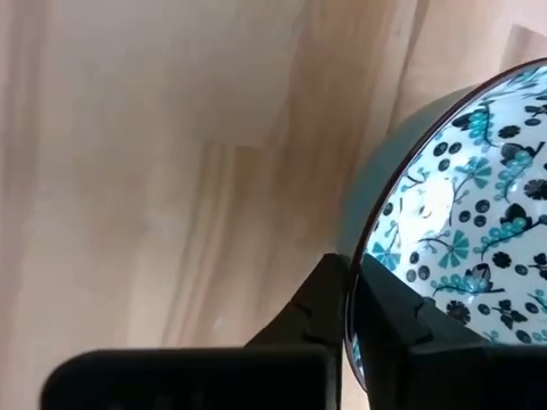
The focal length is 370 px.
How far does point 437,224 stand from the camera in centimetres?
15.2

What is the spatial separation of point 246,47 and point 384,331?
0.108 metres

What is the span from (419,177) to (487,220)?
42 mm

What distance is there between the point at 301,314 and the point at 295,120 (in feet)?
0.298

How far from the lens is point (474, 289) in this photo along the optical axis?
0.495ft

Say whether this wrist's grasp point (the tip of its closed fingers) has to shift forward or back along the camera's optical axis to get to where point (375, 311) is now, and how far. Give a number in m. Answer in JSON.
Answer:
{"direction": "back", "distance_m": 0.036}

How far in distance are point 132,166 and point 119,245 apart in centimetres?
3.0

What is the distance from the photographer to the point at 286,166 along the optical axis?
0.145 metres

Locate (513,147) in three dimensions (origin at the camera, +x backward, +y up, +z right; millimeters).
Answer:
(-139, 24, 98)

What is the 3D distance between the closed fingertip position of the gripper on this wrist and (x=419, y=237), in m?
0.059

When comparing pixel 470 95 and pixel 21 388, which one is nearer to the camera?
pixel 470 95

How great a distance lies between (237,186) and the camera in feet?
0.470

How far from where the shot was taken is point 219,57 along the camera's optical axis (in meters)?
0.132

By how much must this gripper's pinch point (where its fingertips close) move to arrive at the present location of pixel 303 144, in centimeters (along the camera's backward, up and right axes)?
(-3.7, 4.2, -1.0)

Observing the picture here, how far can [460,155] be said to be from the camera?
0.141 m

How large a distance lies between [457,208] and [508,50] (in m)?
0.074

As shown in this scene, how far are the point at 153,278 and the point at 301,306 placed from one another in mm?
90

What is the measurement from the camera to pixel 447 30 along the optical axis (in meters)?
0.144

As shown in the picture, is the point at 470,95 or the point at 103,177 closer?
the point at 470,95

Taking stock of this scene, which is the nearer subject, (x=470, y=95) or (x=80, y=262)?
(x=470, y=95)

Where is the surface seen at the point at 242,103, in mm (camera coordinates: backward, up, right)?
(-136, 37, -11)

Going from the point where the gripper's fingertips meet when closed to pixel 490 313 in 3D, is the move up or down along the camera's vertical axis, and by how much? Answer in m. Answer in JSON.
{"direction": "down", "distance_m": 0.028}

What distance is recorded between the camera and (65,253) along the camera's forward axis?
0.453 ft

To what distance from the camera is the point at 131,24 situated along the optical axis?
0.125m

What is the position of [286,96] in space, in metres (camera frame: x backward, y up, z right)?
(-0.139, 0.041, 0.005)
